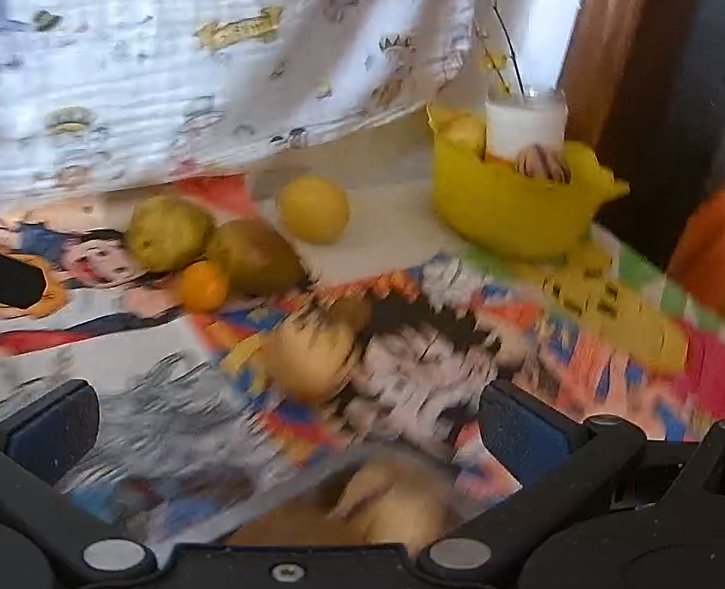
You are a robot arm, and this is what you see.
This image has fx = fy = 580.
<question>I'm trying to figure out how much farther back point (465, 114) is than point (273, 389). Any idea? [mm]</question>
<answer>248 mm</answer>
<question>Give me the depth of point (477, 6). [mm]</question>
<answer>560 mm</answer>
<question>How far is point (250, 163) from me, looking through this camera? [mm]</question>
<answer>501 mm</answer>
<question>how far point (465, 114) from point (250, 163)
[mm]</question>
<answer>237 mm</answer>
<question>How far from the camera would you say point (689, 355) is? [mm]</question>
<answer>506 mm</answer>
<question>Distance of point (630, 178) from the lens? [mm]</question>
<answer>795 mm</answer>
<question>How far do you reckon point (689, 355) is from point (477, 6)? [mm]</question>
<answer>411 mm</answer>
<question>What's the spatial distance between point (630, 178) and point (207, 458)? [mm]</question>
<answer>739 mm</answer>
